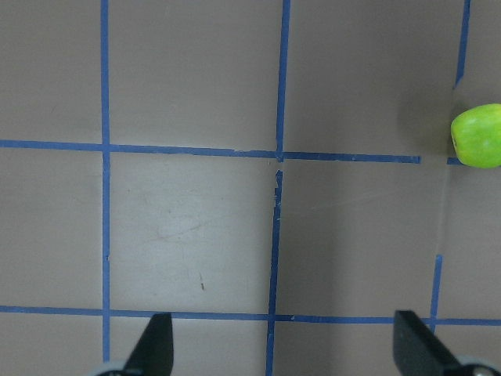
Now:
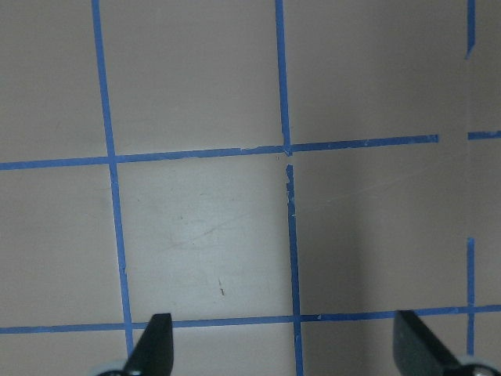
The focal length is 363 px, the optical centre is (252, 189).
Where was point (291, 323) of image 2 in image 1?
[265, 322]
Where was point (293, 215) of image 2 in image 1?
[278, 218]
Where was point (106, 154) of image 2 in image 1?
[100, 142]
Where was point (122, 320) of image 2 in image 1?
[100, 307]
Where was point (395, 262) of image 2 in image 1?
[369, 271]
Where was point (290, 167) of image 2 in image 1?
[280, 173]
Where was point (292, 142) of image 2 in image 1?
[284, 150]
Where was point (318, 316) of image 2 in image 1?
[292, 317]
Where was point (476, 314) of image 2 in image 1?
[437, 326]
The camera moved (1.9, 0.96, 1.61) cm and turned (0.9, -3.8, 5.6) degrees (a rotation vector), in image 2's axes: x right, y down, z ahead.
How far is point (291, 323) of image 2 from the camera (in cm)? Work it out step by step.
Same point in image 1: (265, 322)
Lens distortion: small
Corrected for the turn = (265, 322) rotated by (-0.9, 3.8, -5.6) degrees = (303, 326)
Disparity in x = 303 − 291 = 12 px
Pixels from centre = 303 − 252 = 51 px
Depth = (focal length × move right − pixels from centre × move ahead) / disparity = (363 × 1.9 − 51 × 1.61) / 12 = (689.7 − 82.11) / 12 = 607.59 / 12 = 50.6 cm
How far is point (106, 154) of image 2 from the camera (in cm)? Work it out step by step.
Same point in image 1: (100, 142)
Lens distortion: small
Corrected for the turn = (100, 142) rotated by (-0.9, 3.8, -5.6) degrees = (124, 162)
Disparity in x = 124 − 106 = 18 px
Pixels from centre = 124 − 252 = -128 px
Depth = (focal length × move right − pixels from centre × move ahead) / disparity = (363 × 1.9 − (-128) × 1.61) / 18 = (689.7 − (-206.08)) / 18 = 895.78 / 18 = 49.8 cm
